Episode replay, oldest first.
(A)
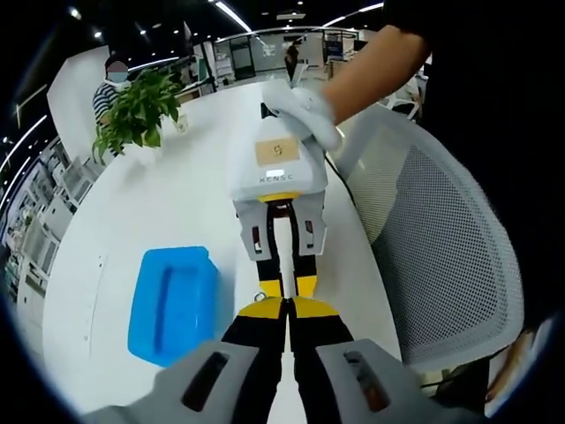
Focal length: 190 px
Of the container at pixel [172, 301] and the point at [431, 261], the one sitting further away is the container at pixel [172, 301].
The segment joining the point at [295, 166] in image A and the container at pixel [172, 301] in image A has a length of 27.1 cm.
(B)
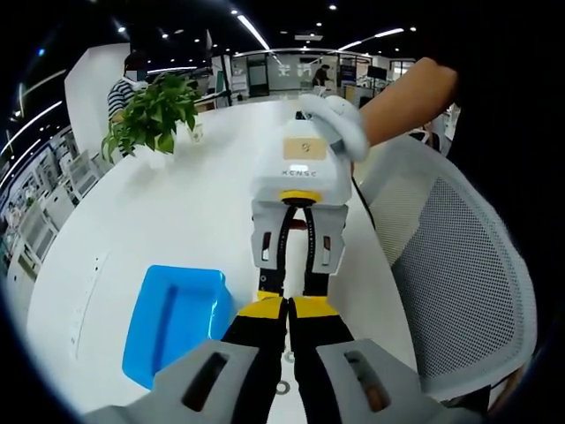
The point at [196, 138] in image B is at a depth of 67.7 cm.
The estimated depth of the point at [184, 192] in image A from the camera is 39.9 cm.
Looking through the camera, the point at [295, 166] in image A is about 10.4 cm away.
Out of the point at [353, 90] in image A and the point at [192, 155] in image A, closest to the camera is the point at [353, 90] in image A.
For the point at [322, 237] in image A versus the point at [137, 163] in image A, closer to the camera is the point at [322, 237] in image A.
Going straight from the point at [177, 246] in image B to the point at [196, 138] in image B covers 56.3 cm.
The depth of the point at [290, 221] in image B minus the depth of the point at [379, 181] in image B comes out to -18.1 cm.
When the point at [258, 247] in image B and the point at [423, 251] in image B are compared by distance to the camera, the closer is the point at [258, 247] in image B.
